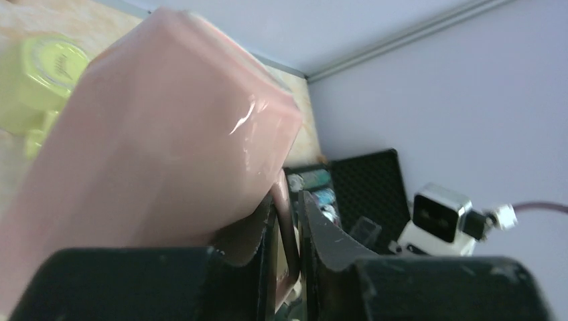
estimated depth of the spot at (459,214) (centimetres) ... 24
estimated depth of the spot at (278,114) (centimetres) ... 9
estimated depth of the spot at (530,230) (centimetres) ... 67
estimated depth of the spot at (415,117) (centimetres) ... 80
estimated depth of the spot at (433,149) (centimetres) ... 78
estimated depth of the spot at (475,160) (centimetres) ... 72
